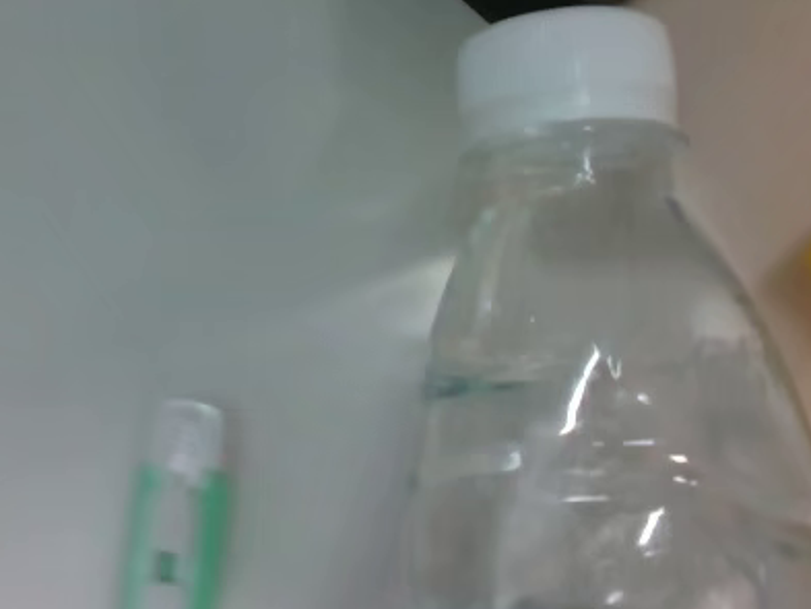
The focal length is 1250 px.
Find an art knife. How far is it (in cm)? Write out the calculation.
Location: (174, 531)
Opposite edges: (130, 522), (226, 536)
Size in pixels = √((226 - 130)² + (536 - 522)²) = 97 px
Physical size ≈ 1.7 cm
Distance = focal length · physical size / size in pixels = 1250 · 1.7 / 97 = 21.9 cm
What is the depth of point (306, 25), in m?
0.26
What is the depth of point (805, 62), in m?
0.25
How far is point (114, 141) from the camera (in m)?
0.25
